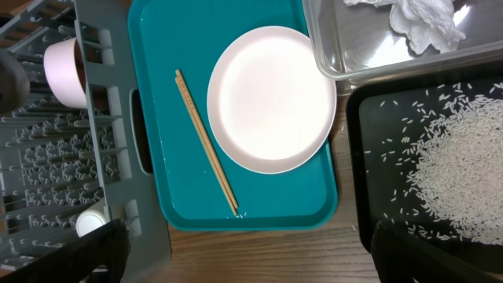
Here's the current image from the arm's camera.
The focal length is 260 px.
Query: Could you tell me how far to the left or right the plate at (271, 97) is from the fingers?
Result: 2.8 cm right
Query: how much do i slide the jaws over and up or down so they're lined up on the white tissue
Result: 15.5 cm right and 7.5 cm up
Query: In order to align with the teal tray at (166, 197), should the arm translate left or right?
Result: left
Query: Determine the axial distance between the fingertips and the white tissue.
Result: 17.8 cm
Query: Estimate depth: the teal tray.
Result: 44.8 cm
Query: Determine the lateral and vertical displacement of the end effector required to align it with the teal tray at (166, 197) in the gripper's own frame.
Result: 14.8 cm left and 20.7 cm down
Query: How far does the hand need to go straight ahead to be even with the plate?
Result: 26.9 cm
